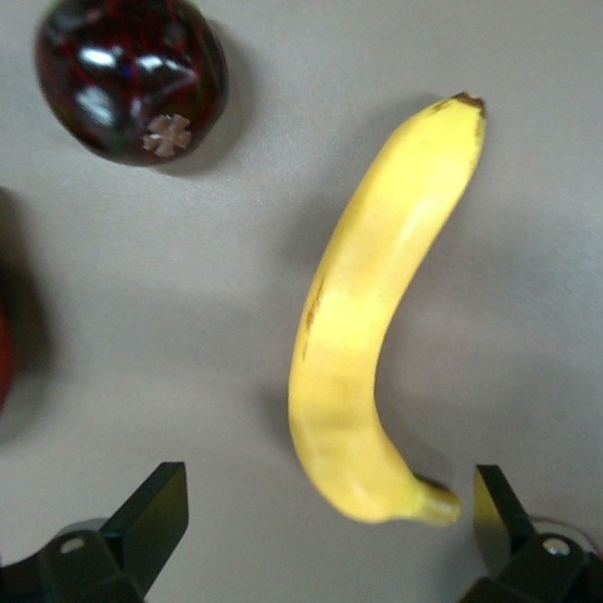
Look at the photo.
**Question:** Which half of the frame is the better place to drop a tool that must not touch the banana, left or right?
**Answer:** left

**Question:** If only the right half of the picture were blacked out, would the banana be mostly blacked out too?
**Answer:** yes

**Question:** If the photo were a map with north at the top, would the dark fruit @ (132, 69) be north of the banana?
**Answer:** yes

